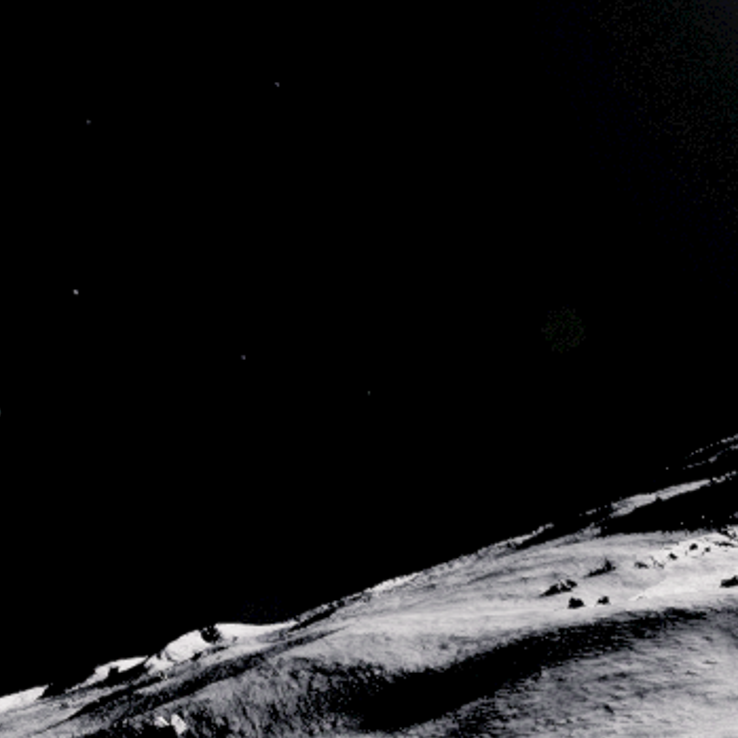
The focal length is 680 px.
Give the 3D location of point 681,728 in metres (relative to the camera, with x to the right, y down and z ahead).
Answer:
(21.32, 24.83, 40.96)

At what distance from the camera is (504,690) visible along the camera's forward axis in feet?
229

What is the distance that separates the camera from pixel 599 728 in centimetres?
4647

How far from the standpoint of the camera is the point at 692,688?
4951cm

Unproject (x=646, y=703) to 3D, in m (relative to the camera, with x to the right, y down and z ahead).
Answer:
(22.30, 27.31, 48.94)

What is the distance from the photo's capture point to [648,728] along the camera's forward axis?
42930mm

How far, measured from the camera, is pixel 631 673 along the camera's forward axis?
57.9 metres

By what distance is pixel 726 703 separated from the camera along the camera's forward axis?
44029 millimetres

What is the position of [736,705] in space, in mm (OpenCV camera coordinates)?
(26449, 24527, 43069)

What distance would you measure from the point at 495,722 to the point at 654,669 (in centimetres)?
1576

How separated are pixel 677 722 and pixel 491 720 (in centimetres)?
2282

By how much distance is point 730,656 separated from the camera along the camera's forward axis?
55247 millimetres

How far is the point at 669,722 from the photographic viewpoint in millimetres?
43118

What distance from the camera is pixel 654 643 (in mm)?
65011
